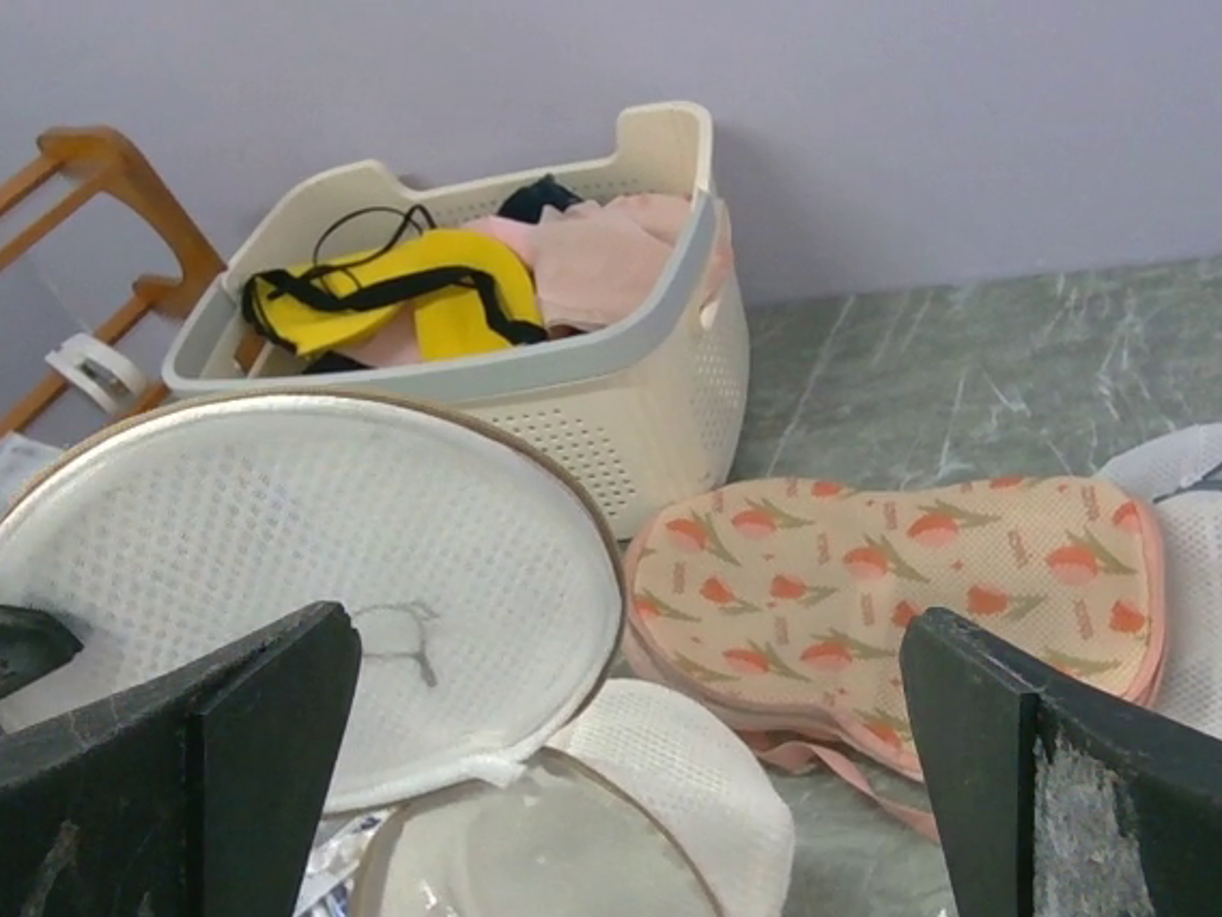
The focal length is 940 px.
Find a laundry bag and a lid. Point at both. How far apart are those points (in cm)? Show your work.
Laundry bag: at (586, 829), depth ≈ 31.0 cm
Lid: at (248, 504), depth ≈ 21.8 cm
Offset in the image plane ≈ 12.9 cm
Depth offset = 31.0 − 21.8 = 9.2 cm
Total distance = √(offset in the image plane² + depth offset²) = √(12.9² + 9.2²) = 15.8 cm
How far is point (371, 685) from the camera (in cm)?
26.7
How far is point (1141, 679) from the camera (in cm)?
46.2
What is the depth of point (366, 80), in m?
0.72
